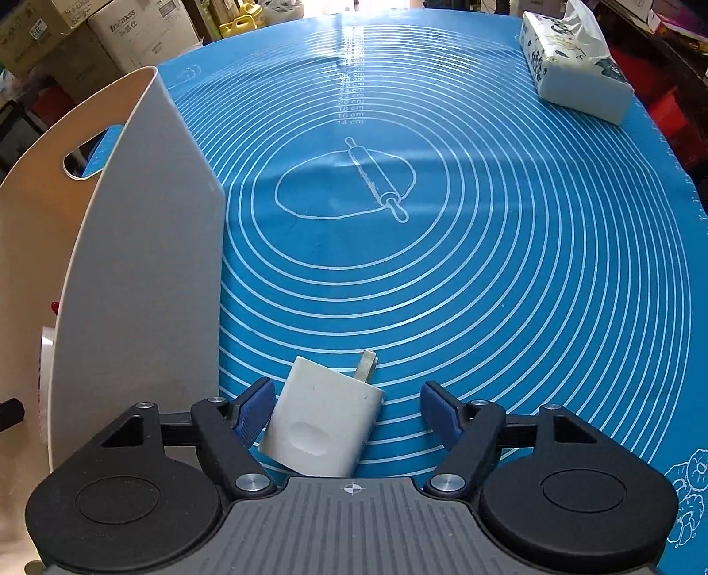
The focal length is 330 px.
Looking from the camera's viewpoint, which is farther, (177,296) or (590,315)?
(590,315)

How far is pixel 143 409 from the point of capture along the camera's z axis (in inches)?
3.17

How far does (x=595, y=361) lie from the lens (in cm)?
15.1

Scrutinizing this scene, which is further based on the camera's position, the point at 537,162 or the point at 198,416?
the point at 537,162

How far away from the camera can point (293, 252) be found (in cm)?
19.9

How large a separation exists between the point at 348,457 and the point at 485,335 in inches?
3.75

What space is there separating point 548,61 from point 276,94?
0.248 meters

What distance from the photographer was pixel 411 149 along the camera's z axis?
21.3 cm

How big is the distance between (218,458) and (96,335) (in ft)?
0.193

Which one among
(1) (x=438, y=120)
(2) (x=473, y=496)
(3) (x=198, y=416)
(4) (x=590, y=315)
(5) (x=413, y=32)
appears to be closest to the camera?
(2) (x=473, y=496)

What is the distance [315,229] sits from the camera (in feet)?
0.664

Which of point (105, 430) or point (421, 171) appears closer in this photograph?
point (105, 430)

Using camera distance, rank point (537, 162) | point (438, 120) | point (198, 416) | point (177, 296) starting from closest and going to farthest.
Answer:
point (198, 416)
point (177, 296)
point (537, 162)
point (438, 120)

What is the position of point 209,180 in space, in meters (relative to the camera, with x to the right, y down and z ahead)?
(-0.091, -0.084, 0.184)

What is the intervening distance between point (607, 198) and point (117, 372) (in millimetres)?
301

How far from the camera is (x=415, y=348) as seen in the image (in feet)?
0.559

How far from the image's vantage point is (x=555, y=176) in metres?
0.191

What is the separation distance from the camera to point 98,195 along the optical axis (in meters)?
0.082

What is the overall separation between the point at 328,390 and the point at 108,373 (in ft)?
0.277

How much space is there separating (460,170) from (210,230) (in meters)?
0.166

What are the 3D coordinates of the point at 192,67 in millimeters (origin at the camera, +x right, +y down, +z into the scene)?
(-221, -337, 323)

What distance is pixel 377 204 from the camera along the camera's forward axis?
0.201m

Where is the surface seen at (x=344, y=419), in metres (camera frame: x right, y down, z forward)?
(-0.003, 0.043, 0.127)
